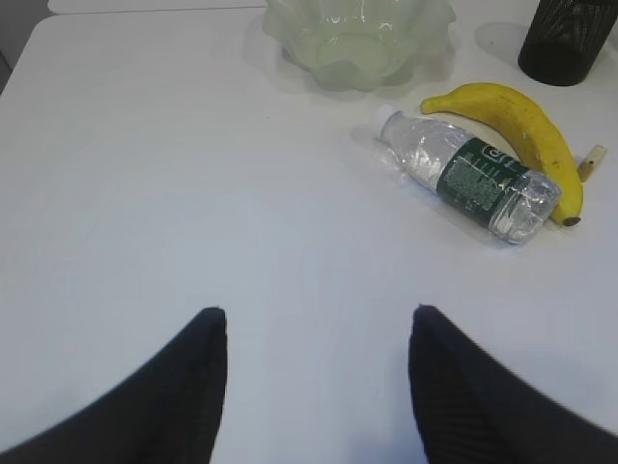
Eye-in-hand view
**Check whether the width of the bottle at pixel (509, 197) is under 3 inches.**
yes

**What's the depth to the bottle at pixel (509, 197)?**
I'd say 14.9 inches.

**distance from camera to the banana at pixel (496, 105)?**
I'd estimate 18.8 inches.

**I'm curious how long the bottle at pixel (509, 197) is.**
It comes to about 6.9 inches.

